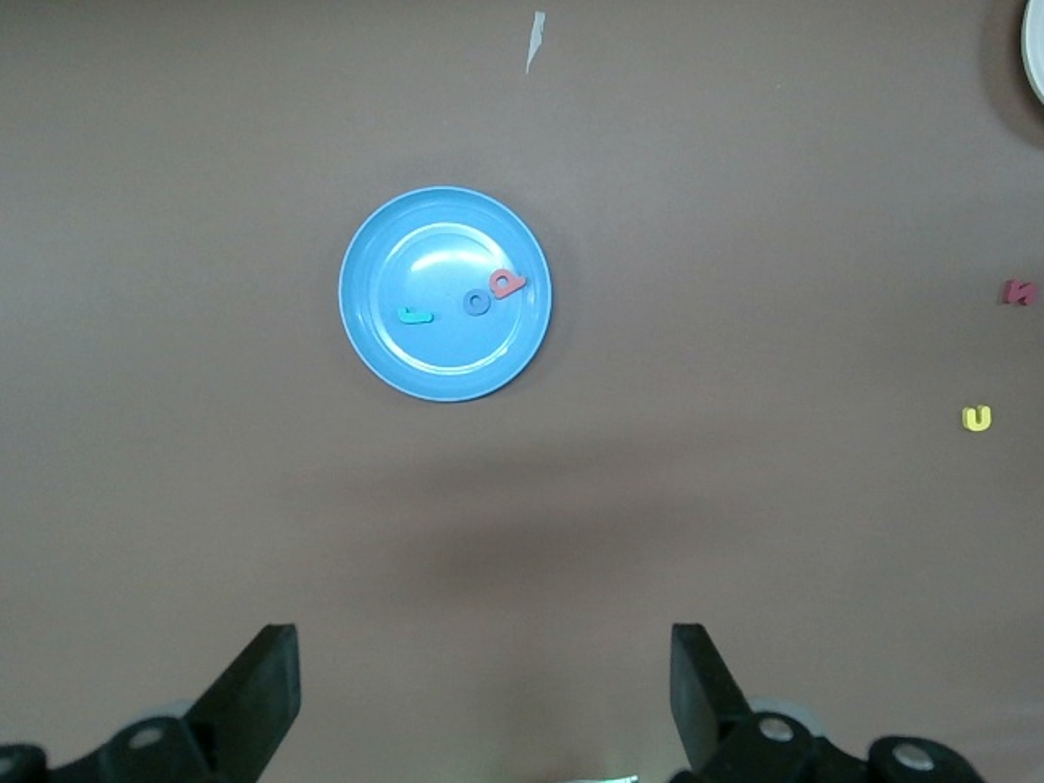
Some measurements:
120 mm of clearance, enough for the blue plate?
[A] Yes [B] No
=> [B]
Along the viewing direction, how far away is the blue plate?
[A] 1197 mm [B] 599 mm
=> [B]
